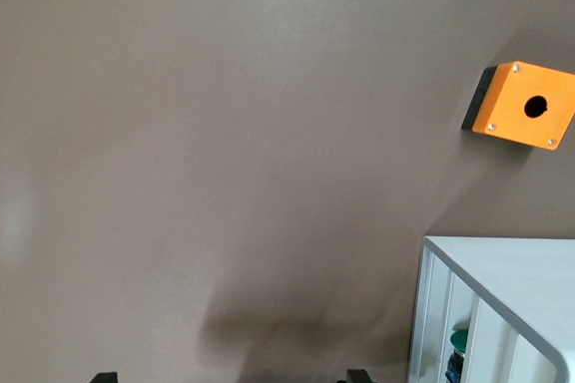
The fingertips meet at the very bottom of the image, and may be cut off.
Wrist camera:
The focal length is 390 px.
Prompt: fingers to the orange box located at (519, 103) how far
Response: Approx. 40.8 cm

